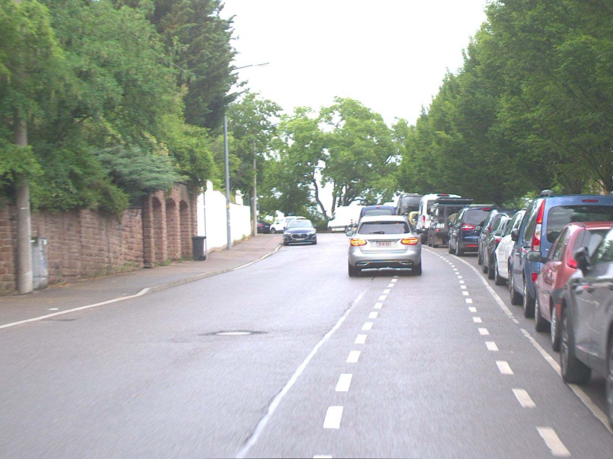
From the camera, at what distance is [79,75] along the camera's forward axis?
27.6 metres

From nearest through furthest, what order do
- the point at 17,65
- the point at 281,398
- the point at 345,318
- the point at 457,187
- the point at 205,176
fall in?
the point at 281,398 → the point at 345,318 → the point at 17,65 → the point at 205,176 → the point at 457,187

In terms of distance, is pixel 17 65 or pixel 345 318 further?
pixel 17 65

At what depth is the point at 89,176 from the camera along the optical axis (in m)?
30.4

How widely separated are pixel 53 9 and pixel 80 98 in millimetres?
3472

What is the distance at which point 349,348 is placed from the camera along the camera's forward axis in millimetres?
14702

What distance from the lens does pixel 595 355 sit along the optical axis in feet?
34.3

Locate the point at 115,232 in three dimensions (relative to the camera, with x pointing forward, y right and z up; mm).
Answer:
(35002, -5095, -78)

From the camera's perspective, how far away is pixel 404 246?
30.6 m

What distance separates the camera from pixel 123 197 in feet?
114

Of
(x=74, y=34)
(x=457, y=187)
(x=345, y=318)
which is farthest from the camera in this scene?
(x=457, y=187)

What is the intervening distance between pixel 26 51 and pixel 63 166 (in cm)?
396

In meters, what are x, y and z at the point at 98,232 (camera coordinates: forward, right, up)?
(33.31, -5.29, -0.07)

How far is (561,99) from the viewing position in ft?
86.8

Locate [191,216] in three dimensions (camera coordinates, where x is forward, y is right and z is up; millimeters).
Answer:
(47672, -4180, 461)

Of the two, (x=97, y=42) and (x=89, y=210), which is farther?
(x=89, y=210)

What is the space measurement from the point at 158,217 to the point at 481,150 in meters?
21.4

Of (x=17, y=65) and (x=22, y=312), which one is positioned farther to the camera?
(x=17, y=65)

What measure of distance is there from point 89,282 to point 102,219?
12.7 feet

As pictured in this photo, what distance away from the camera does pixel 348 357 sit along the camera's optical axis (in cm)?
1387

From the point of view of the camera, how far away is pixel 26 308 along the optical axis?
22.6 metres

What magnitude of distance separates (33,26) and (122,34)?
6.11 metres

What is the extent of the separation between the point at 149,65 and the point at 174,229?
44.2 feet
